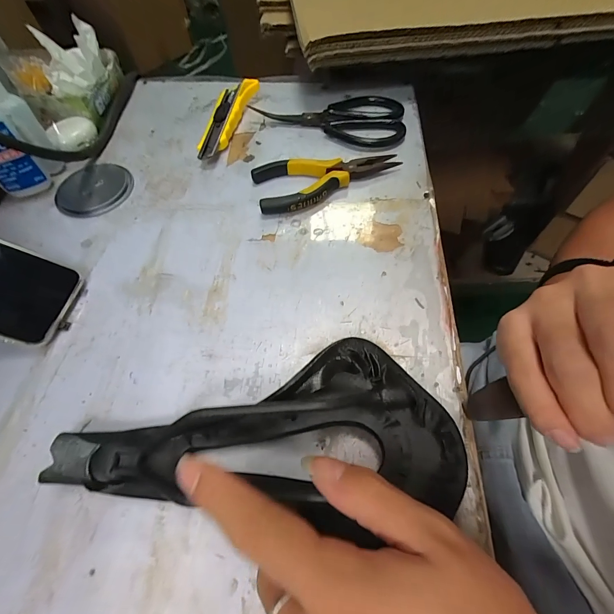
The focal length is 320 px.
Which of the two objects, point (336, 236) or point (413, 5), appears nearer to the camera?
point (336, 236)

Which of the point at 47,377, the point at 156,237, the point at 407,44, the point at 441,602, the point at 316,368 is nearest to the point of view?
the point at 441,602

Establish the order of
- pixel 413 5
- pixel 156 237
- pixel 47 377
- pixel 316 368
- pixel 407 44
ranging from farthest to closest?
pixel 413 5 → pixel 407 44 → pixel 156 237 → pixel 47 377 → pixel 316 368

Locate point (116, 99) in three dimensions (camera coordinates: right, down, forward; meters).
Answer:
(-0.255, -0.279, 0.424)

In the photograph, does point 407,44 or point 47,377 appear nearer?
point 47,377

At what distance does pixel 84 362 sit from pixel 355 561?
241mm

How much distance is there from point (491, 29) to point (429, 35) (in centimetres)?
7.2

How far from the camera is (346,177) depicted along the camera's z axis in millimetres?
328

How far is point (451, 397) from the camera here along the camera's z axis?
0.226 metres

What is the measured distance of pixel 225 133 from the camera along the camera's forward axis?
372 millimetres

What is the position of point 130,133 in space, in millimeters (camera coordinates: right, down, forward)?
(-228, -223, 407)

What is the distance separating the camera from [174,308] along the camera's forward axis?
0.273m

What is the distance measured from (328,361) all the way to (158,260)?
0.198 meters

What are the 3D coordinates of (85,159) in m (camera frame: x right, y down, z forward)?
(-0.259, -0.172, 0.369)

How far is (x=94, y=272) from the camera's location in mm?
297

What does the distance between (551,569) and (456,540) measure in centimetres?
23.3

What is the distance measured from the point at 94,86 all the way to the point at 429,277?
0.447m

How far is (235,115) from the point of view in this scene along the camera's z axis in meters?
0.394

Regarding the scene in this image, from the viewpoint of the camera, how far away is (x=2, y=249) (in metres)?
0.258

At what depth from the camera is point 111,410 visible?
0.765 feet

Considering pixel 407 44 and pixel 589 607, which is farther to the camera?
pixel 407 44

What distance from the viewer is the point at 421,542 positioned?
0.128 m

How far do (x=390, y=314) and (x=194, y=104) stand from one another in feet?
1.333
